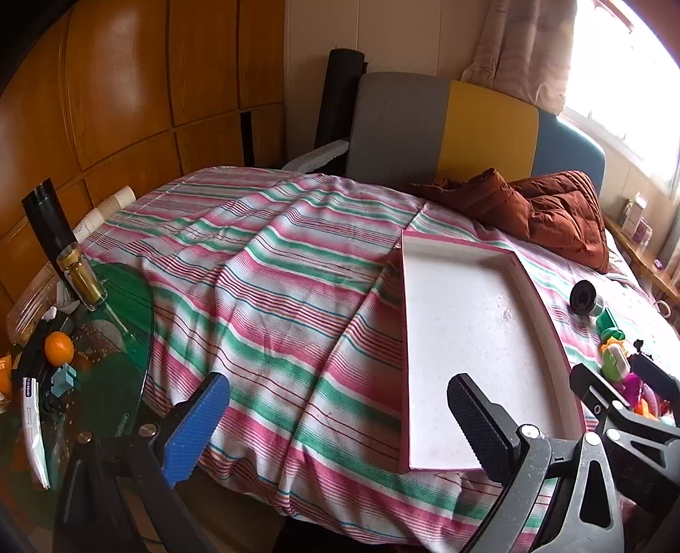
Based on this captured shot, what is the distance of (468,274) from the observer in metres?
0.331

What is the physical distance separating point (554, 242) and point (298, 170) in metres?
0.698

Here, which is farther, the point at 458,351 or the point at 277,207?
the point at 277,207

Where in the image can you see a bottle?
[81,281]

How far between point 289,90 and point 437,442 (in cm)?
160.8

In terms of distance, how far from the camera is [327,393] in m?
0.208

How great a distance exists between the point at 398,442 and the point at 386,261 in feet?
0.750

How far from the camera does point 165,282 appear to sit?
0.295m

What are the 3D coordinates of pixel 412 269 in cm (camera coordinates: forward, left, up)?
(33.2, -9.9, 3.6)

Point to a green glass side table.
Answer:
(115, 340)

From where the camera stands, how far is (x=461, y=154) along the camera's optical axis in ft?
2.658

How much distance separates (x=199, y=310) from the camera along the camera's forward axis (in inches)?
10.81

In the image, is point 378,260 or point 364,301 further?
point 378,260

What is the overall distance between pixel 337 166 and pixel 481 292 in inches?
36.98

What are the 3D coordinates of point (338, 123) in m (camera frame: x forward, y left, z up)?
(0.985, -0.004, 0.777)

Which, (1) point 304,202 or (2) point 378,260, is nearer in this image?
(2) point 378,260

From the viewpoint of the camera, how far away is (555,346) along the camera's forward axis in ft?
0.708

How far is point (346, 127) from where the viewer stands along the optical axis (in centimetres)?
98.7

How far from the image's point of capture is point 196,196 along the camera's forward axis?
53.3cm
